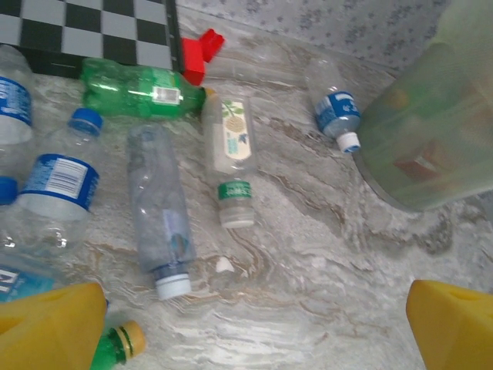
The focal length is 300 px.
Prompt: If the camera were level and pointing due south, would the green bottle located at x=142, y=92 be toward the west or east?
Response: East

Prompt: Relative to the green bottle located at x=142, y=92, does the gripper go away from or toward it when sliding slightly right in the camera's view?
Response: Away from

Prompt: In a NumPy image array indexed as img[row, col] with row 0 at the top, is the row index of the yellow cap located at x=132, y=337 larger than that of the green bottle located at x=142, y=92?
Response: Yes

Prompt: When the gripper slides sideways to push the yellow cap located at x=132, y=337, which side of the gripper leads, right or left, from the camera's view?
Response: Left

